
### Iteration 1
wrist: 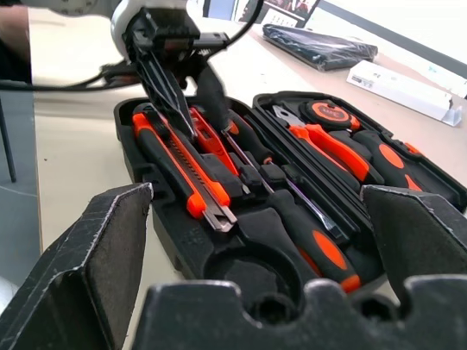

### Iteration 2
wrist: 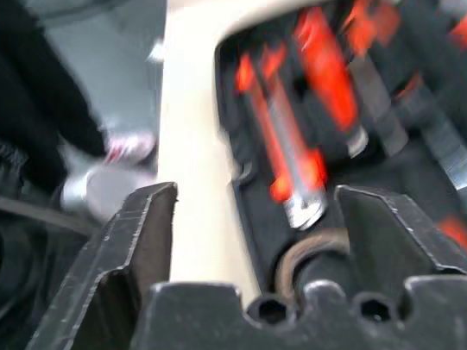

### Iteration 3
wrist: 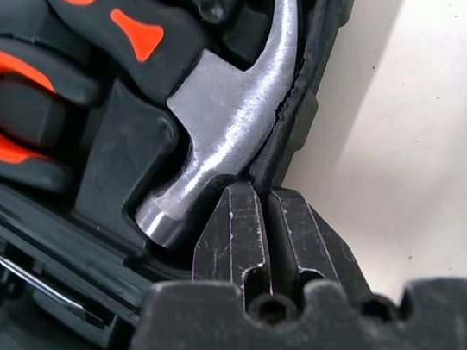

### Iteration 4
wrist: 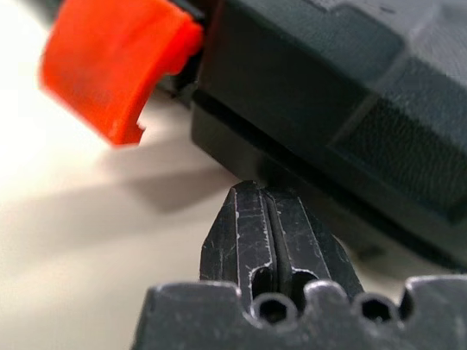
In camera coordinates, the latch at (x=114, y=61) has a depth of 0.075 m.
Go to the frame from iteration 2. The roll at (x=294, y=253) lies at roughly 0.174 m from the camera.
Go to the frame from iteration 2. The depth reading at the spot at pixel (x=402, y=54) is 0.213 m.
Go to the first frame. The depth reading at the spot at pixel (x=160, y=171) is 0.251 m.
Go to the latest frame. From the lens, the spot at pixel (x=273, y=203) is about 0.075 m away.
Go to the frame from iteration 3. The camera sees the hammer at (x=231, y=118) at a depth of 0.110 m.
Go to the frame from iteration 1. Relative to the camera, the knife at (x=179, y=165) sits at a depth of 0.252 m.
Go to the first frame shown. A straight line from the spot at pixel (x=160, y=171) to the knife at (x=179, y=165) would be 0.015 m long.
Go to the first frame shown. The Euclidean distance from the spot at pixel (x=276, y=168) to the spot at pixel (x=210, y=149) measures 0.059 m.
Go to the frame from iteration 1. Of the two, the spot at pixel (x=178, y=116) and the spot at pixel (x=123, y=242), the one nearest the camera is the spot at pixel (x=123, y=242).
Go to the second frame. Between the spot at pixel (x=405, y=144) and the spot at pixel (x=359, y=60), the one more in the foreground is the spot at pixel (x=405, y=144).
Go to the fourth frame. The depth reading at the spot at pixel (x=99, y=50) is 0.075 m.
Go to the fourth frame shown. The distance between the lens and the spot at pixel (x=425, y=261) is 0.073 m.
